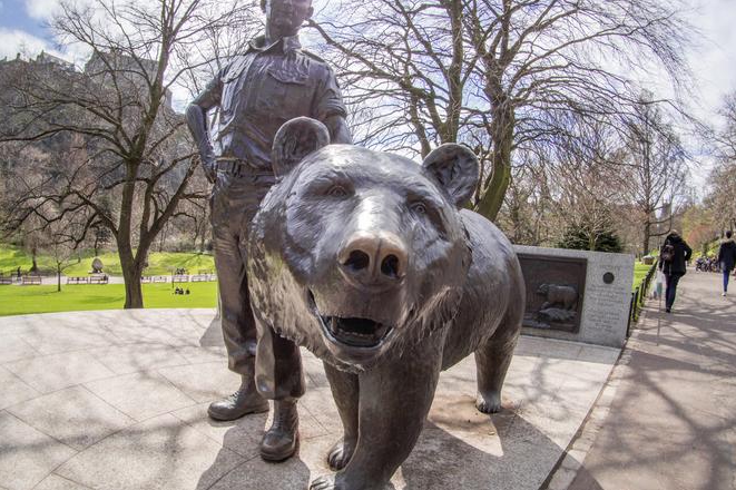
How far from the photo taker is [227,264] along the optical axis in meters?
2.89

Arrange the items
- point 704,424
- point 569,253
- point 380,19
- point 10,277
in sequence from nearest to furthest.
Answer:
1. point 704,424
2. point 569,253
3. point 380,19
4. point 10,277

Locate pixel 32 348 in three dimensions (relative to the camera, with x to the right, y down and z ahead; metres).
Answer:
(-2.86, 0.88, 4.02)

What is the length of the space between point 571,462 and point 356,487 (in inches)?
67.1

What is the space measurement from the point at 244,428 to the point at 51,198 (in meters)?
12.4

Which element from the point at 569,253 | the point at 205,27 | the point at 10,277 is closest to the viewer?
the point at 569,253

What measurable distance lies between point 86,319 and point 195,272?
40.4 metres

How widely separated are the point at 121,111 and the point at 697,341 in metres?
13.9

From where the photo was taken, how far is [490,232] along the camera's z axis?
9.39 ft

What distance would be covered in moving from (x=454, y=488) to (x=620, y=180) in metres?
9.15

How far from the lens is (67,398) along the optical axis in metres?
3.10

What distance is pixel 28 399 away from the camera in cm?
304

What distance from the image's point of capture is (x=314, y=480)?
2144mm

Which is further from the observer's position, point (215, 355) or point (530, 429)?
point (215, 355)

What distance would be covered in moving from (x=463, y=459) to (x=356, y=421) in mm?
861

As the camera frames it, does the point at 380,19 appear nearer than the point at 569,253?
No

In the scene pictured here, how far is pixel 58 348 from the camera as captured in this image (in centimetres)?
407

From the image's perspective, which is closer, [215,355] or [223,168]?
[223,168]

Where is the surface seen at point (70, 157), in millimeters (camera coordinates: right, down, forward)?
(-8429, -2478, 13372)

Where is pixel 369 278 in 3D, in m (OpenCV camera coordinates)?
(0.00, 0.09, 1.23)

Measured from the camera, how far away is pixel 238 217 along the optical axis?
263 centimetres

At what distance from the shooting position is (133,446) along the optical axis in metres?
2.55

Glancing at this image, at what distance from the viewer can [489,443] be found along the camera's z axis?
2925mm
